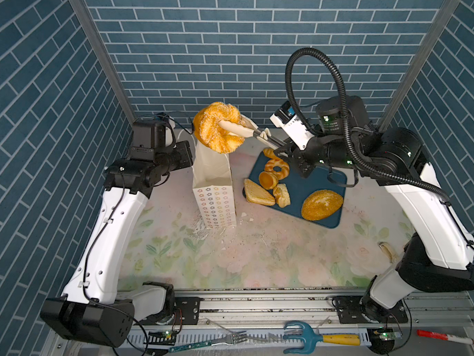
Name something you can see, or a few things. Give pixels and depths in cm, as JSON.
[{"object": "triangular toast slice", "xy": [254, 193], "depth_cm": 94.8}, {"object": "large sesame bread loaf", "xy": [319, 204], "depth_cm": 92.0}, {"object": "small wooden piece", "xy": [384, 246], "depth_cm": 86.1}]
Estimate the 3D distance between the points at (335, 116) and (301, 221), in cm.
63.1
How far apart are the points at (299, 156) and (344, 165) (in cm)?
9.0
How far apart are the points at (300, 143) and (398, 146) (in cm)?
17.2
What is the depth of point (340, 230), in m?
0.92
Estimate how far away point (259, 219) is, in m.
0.95
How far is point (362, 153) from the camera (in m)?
0.40
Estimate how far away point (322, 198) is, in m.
0.93
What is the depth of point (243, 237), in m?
0.90
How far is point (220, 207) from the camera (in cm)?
79.3
